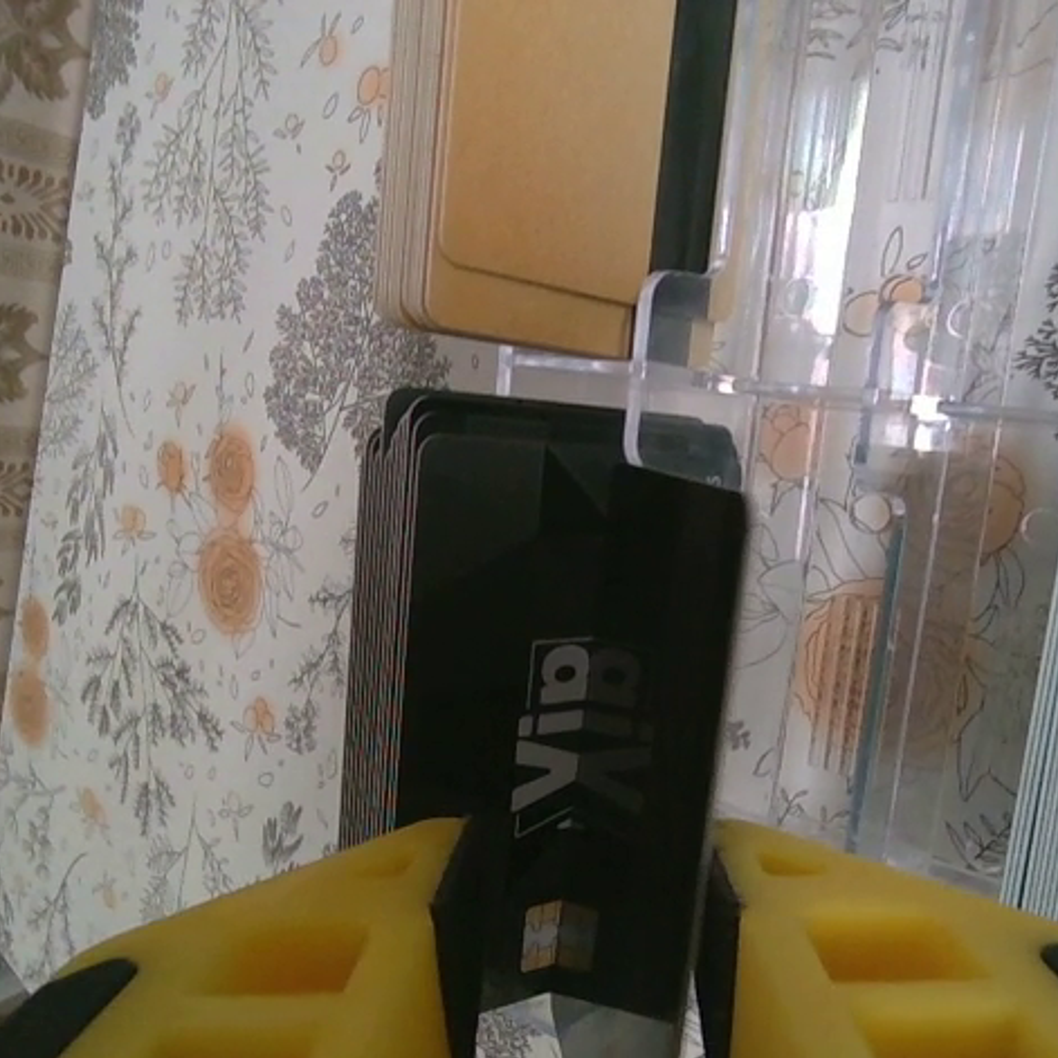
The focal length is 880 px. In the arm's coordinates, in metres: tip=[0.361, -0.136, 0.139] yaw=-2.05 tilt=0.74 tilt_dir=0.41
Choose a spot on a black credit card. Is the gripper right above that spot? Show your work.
Black credit card: at (585, 675)
Where the gripper would land: (905, 684)
Offset right in the image ~ -0.019 m
Offset up in the image ~ 0.015 m
Image right, in the arm's axes = (cos(yaw), sin(yaw)) = (cos(-2.05), sin(-2.05)) = (-0.461, -0.887)
Image up, in the arm's axes = (-sin(yaw), cos(yaw)) = (0.887, -0.461)
Move = offset right * image right + offset up * image up = -0.019 * (-0.461, -0.887) + 0.015 * (0.887, -0.461) = (0.022, 0.010) m
Goal = tip + move = (0.361, -0.136) + (0.022, 0.010) = (0.383, -0.126) m
Distance to move = sqrt(0.022**2 + 0.010**2) = 0.024 m
Lined up (within 0.02 m)? 0.024 >= 0.02, so no
